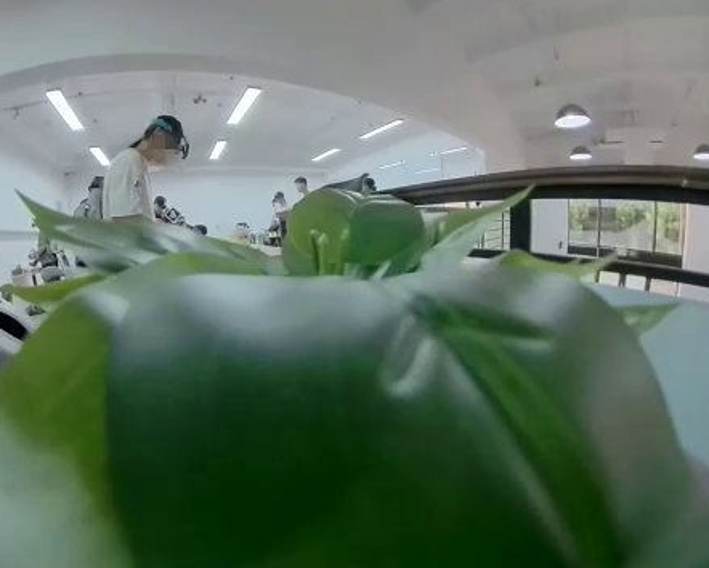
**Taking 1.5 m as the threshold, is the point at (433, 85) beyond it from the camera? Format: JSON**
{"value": true}

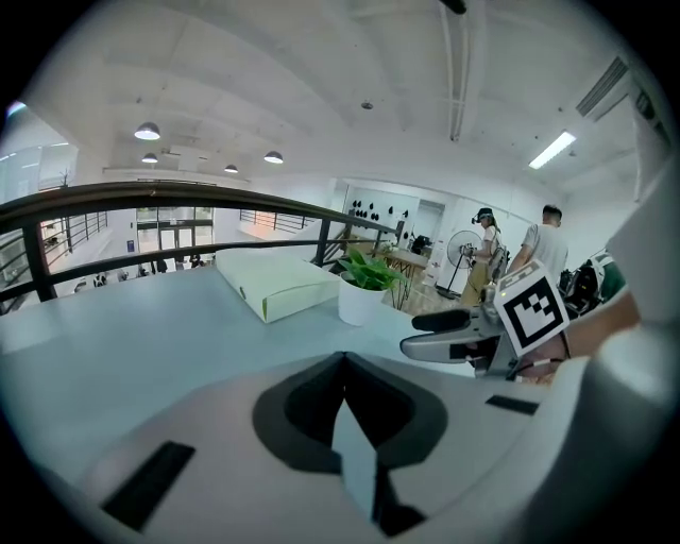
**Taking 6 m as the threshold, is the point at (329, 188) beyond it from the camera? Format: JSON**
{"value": false}

